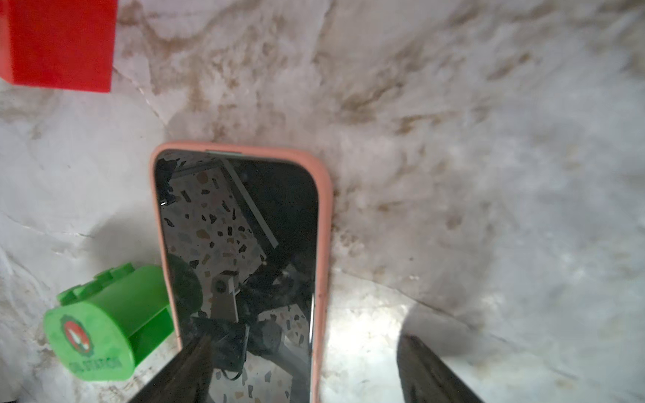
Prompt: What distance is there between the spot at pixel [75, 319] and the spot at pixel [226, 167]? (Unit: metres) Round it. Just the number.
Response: 0.10

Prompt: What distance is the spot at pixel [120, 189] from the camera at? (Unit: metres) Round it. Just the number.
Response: 0.12

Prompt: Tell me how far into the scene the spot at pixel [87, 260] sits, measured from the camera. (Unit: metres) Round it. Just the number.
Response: 0.14

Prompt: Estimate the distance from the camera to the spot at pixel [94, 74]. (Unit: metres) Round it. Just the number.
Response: 0.10

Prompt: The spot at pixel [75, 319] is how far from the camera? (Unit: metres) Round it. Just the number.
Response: 0.10

